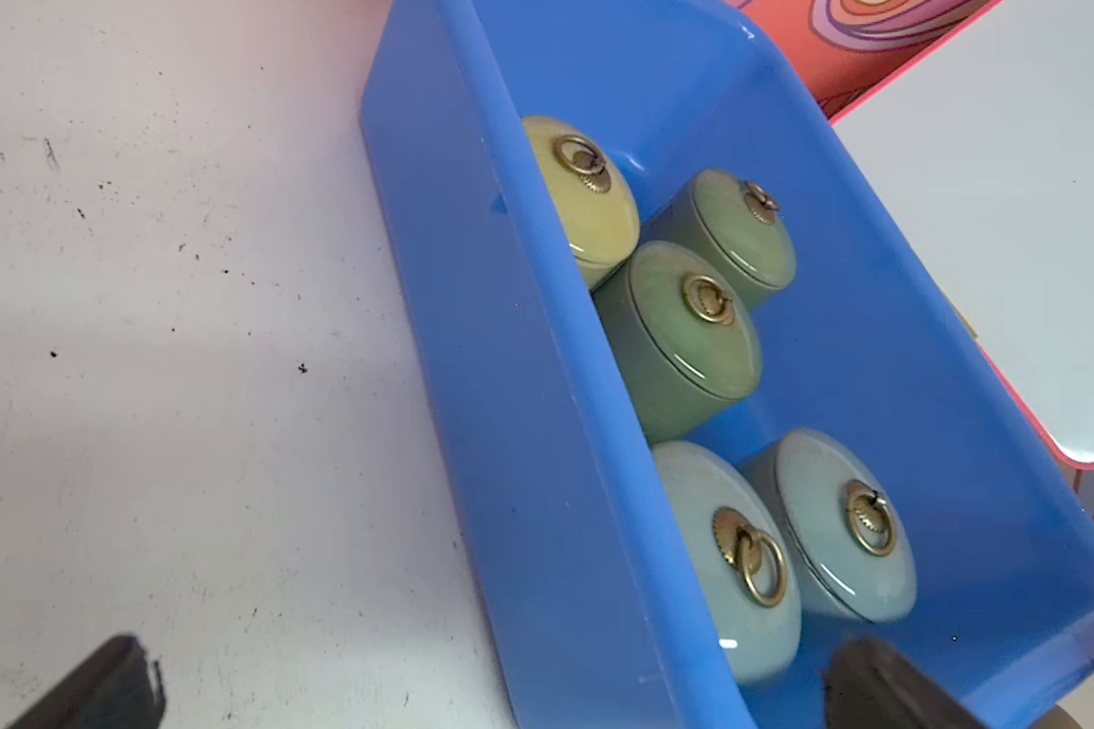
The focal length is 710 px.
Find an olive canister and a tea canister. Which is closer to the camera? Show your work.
Olive canister: pixel (678, 328), depth ≈ 30.8 cm
Tea canister: pixel (721, 513), depth ≈ 24.9 cm
Depths: 24.9 < 30.8
Answer: tea canister
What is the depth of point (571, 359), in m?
0.211
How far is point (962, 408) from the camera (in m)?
0.380
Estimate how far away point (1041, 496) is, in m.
0.349
